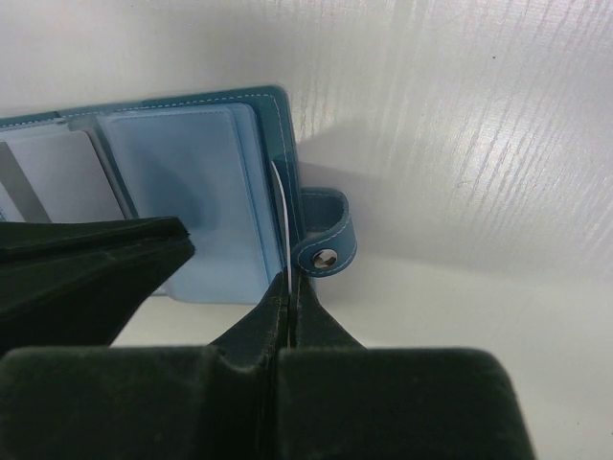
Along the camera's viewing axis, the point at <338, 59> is 13.0 cm out.
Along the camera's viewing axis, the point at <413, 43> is 12.2 cm out.
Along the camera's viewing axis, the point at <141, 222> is 14.2 cm out.
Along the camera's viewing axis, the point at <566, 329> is 16.6 cm out.
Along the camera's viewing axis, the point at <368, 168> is 14.8 cm out.
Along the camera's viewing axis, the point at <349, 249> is 14.5 cm out.
